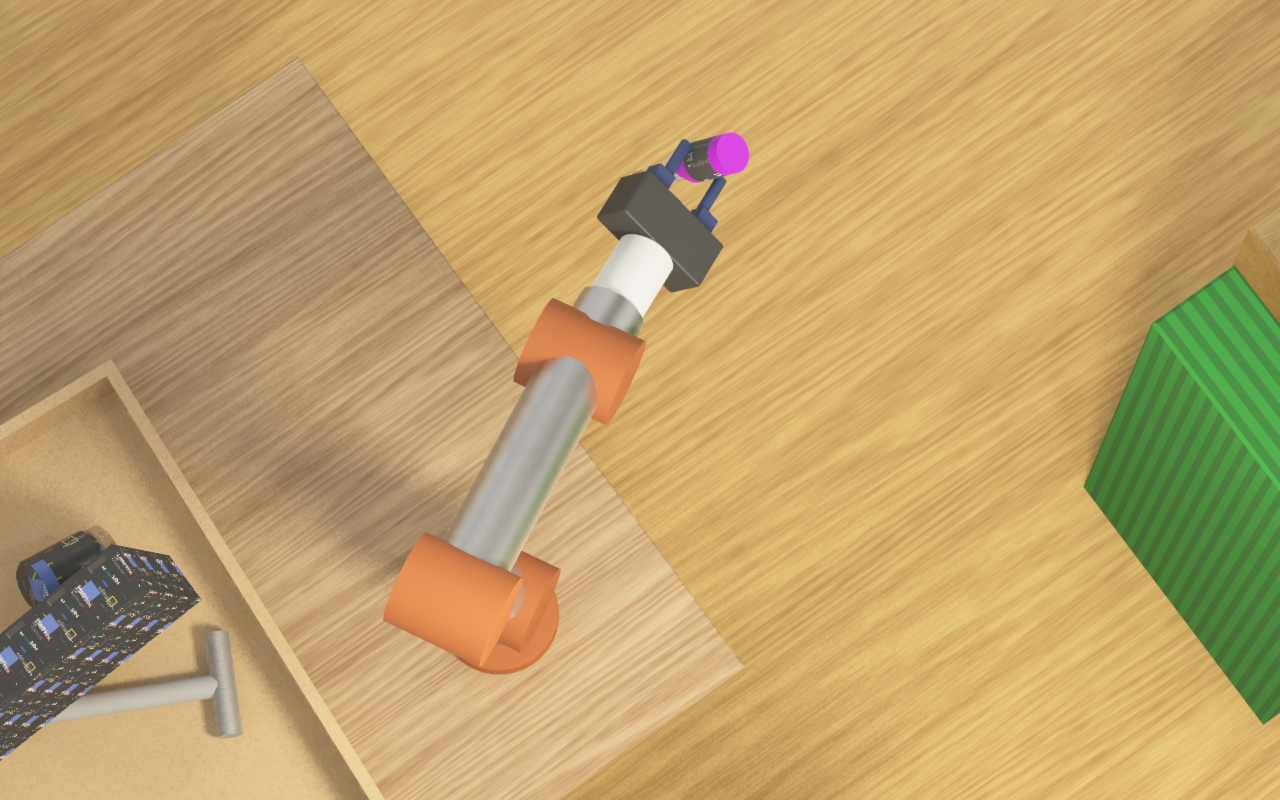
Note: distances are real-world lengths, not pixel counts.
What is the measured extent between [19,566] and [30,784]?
0.234 m

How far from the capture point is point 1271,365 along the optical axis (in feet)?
16.225

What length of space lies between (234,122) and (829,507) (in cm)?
94.8

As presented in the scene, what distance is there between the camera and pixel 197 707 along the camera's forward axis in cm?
506.6

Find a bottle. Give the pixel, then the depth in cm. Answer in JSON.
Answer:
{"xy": [713, 158], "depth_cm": 496.2}

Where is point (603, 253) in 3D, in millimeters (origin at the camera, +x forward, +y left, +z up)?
(5811, 44, 176)

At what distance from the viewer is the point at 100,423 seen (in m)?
5.136

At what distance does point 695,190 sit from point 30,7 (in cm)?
84.2

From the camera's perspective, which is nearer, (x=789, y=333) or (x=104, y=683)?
(x=104, y=683)

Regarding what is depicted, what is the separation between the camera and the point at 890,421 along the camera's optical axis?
5763 mm

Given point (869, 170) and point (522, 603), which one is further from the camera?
point (869, 170)

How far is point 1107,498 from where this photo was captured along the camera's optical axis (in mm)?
5662

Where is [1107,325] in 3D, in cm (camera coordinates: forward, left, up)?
(578.9, -56.1, 8.9)

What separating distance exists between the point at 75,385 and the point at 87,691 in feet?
1.055

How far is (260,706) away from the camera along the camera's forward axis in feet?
16.622

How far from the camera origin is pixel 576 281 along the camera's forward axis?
5.803 meters

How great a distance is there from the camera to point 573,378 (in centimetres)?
481.3
